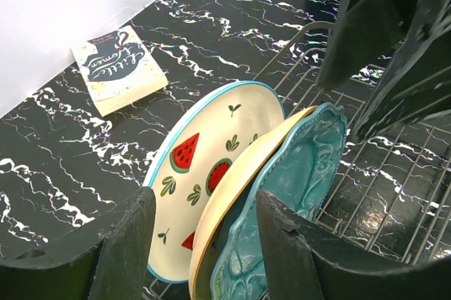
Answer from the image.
Q: Quick one: lateral offset from the jaws to the white plate at (239, 111)? Roughly is fine.
A: 28mm to the right
Q: How much more must the gripper move forward for its fingers to be level with the white plate at (239, 111)? Roughly is fine.
A: 141mm
